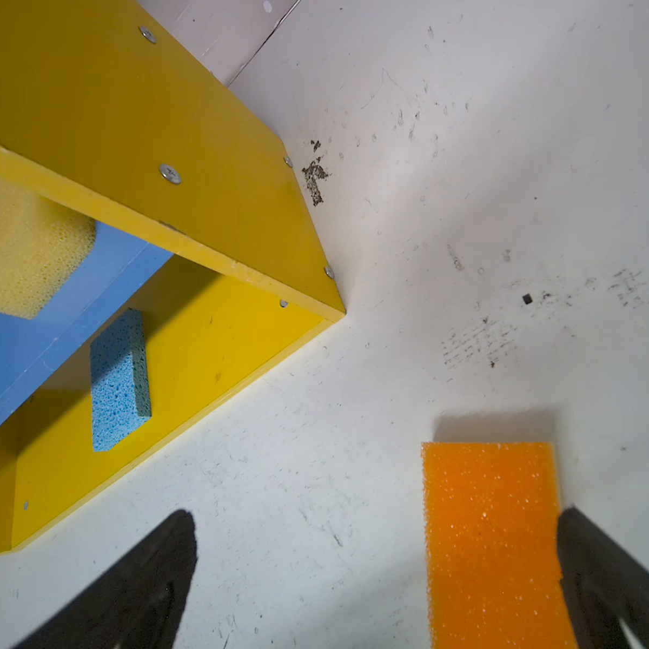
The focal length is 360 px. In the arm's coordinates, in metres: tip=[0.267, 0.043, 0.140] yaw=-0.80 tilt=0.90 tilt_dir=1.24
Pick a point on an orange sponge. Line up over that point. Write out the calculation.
Orange sponge: at (491, 540)
Going straight down, the gripper lands at: (483, 490)
Offset right in the image: about 0.002 m
Offset up in the image: about -0.021 m
Image right, in the arm's axes = (cos(yaw), sin(yaw)) = (cos(-0.80), sin(-0.80)) = (0.697, -0.717)
Image up, in the arm's axes = (-sin(yaw), cos(yaw)) = (0.717, 0.697)
Move = offset right * image right + offset up * image up = 0.002 * (0.697, -0.717) + (-0.021) * (0.717, 0.697) = (-0.014, -0.016) m
New position = tip + move = (0.267, 0.043) + (-0.014, -0.016) = (0.253, 0.027) m
Length of the move = sqrt((-0.014)^2 + (-0.016)^2) = 0.021 m
Lined up before moving (within 0.02 m)? 0.021 >= 0.02, so no
